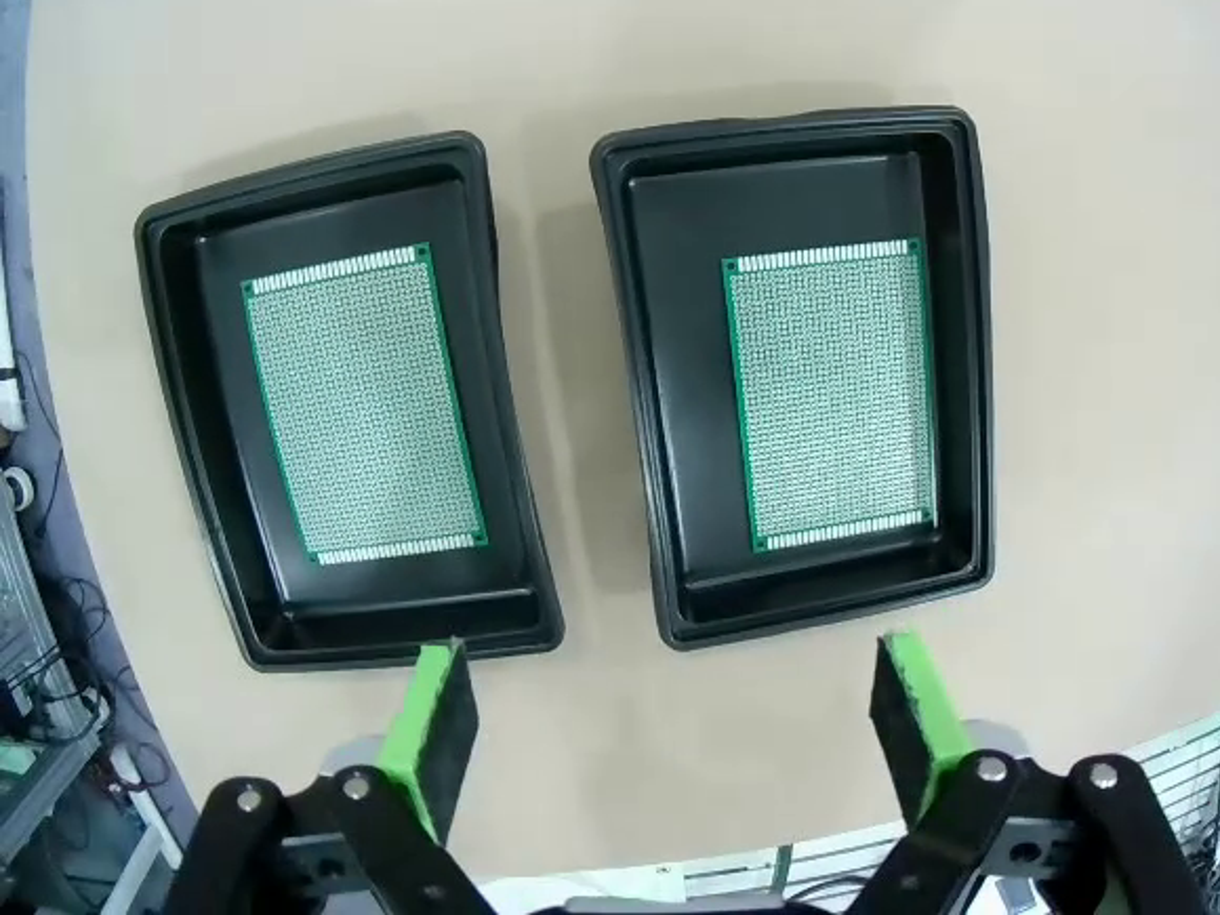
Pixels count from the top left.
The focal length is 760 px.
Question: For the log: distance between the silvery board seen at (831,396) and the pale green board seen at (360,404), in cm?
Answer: 18.3 centimetres.

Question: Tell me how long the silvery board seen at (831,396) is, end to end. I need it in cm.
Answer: 12.0 centimetres.

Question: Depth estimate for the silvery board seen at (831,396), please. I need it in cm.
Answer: 29.5 centimetres.

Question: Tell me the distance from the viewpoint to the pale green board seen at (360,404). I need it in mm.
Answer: 272 millimetres.

